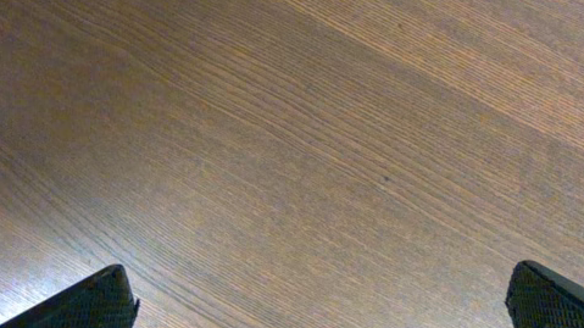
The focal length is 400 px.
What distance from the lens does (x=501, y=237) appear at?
310mm

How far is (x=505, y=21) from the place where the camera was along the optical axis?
31.0cm

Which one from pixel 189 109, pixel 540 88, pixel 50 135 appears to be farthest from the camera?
pixel 50 135

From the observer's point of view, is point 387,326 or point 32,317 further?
point 387,326

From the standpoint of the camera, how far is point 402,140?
325 millimetres

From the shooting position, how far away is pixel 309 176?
1.111 feet

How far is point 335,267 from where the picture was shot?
334 millimetres

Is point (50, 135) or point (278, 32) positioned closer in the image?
point (278, 32)

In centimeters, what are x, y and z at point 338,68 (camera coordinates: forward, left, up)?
(33.5, -4.0, 8.2)

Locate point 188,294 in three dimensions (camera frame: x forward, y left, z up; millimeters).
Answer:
(356, 89, -113)

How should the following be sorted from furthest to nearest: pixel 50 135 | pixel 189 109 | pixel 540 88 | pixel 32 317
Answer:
1. pixel 50 135
2. pixel 189 109
3. pixel 540 88
4. pixel 32 317

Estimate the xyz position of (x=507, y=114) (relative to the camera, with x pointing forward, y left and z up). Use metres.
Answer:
(0.309, -0.178, 0.041)

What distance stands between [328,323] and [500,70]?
0.255 m

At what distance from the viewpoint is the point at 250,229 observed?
347mm

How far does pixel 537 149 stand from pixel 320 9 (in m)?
0.217

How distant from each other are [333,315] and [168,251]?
153 millimetres

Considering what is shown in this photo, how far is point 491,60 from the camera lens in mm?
312

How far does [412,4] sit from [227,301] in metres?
0.300

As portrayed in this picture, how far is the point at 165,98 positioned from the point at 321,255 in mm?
195

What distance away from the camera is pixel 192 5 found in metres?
0.359

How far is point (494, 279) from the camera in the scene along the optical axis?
1.020 feet

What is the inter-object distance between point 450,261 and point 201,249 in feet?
0.691
